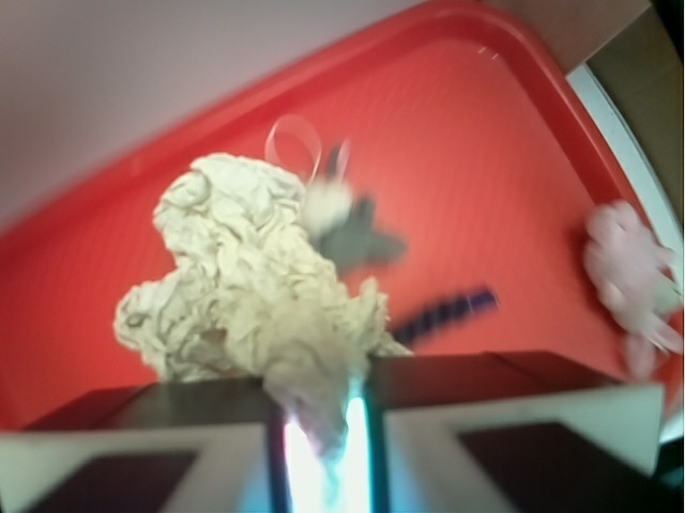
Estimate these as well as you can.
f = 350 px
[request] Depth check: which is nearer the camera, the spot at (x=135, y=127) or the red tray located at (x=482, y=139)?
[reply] The spot at (x=135, y=127)
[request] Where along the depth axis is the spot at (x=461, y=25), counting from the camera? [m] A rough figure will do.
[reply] Approximately 0.21 m
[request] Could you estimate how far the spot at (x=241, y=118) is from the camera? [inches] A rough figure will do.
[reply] Approximately 8 in
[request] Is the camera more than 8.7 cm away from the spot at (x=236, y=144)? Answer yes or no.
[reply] Yes
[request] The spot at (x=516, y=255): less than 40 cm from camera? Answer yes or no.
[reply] Yes
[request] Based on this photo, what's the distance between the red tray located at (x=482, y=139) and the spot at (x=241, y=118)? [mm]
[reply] Approximately 144 mm
